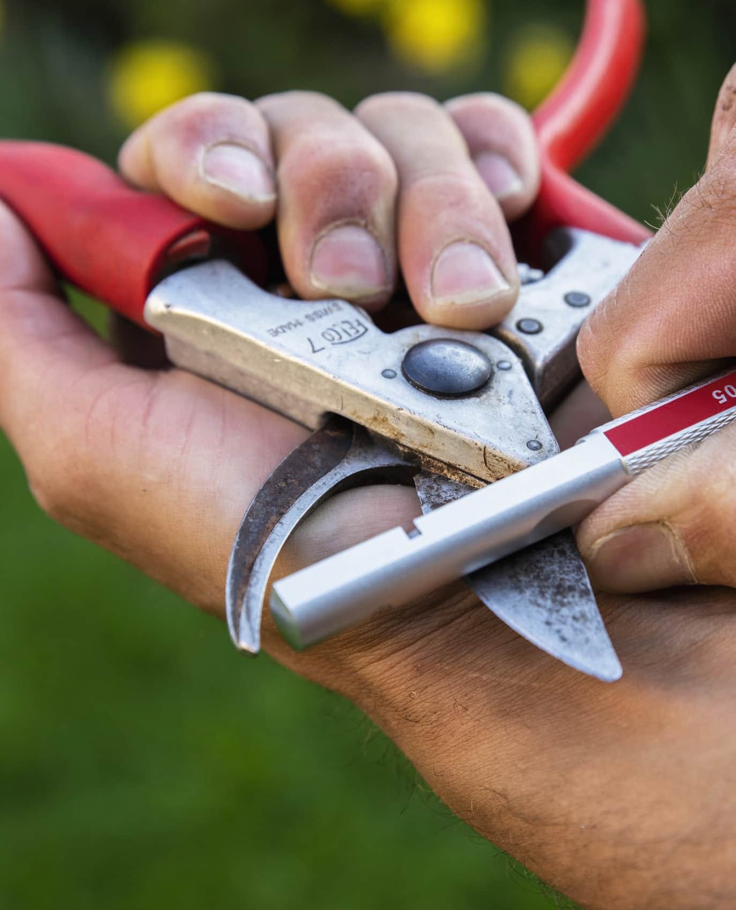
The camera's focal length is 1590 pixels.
Operator: depth from camera for point <315, 356>
Robot: About 11.6 inches.
Operator: Guess how far the pivot bolt is from the lens.
Robot: About 11.5 inches.
Operator: What's the z-distance of the curved cutting blade at <292, 506> from the camera?
Robot: About 10.8 inches.
Operator: Compute the depth of point <483, 224> in camera coordinates.
Robot: About 13.0 inches.
Operator: Say the depth of the steel blade at <538, 591>.
Robot: About 10.0 inches.
Operator: Point <367, 384> is it farther from camera than point <593, 91>?
Robot: No.
